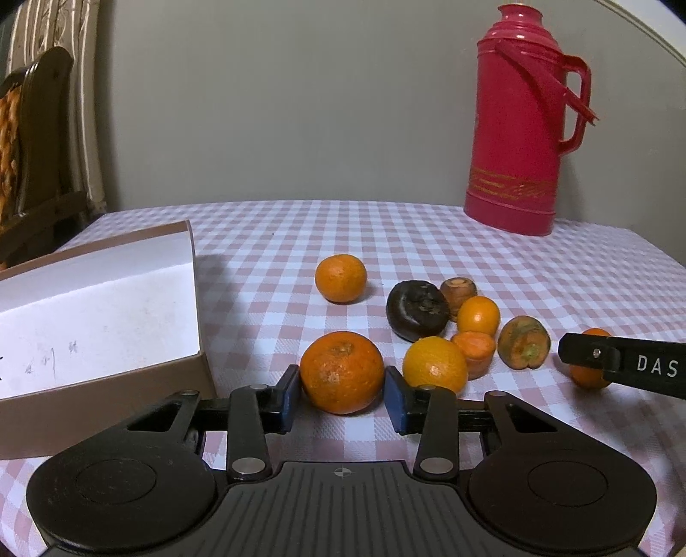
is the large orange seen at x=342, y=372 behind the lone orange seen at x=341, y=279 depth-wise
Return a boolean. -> False
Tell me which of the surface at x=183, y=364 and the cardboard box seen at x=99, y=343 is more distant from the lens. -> The cardboard box seen at x=99, y=343.
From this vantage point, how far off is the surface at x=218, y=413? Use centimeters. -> 9.0 cm.
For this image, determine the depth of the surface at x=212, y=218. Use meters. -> 0.434 m.
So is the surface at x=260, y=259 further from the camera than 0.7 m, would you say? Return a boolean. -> False
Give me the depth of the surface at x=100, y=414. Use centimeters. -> 10.8 cm.
